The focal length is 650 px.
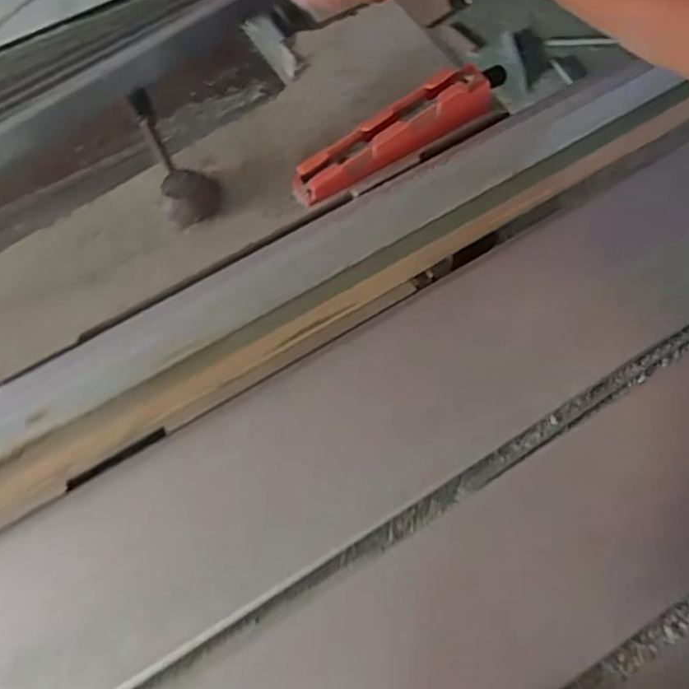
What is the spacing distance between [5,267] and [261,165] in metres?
0.228

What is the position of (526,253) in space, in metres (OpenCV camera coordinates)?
(0.160, -0.083, 0.562)

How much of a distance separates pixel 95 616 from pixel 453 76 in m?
0.495

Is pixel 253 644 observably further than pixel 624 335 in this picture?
No

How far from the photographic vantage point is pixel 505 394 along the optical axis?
55.1 centimetres

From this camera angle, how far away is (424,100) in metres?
0.531

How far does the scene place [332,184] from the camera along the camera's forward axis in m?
0.534

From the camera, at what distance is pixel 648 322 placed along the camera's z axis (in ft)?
1.807

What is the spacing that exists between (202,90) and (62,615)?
490mm

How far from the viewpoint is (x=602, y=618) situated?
0.459m

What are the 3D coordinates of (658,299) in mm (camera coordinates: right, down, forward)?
(270, -42, 552)

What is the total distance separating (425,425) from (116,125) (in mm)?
436

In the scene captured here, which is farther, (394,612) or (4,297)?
(4,297)

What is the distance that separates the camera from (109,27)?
0.697 meters

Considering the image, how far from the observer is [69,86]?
682 millimetres

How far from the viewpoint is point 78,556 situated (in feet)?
1.650

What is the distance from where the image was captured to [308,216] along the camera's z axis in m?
0.537

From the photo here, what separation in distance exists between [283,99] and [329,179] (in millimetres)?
118

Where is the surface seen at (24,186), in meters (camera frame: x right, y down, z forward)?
(-0.319, -0.162, 0.646)

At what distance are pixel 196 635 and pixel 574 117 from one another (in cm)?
47.7
